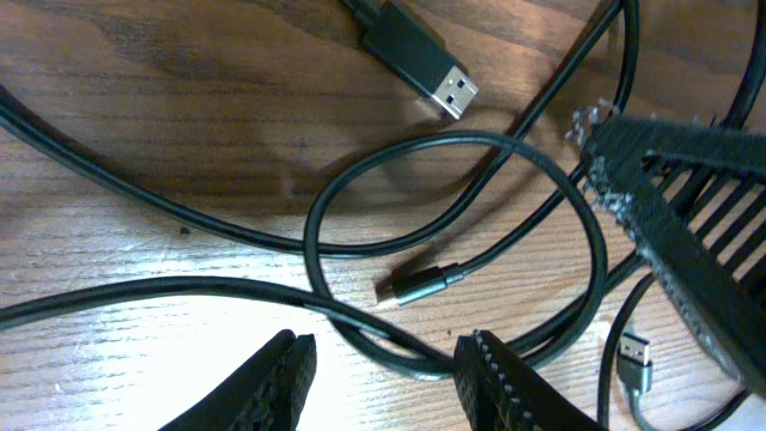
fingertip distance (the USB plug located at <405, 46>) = 85 millimetres.
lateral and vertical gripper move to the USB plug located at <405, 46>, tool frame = Right: 6 millimetres; up: 67 millimetres.
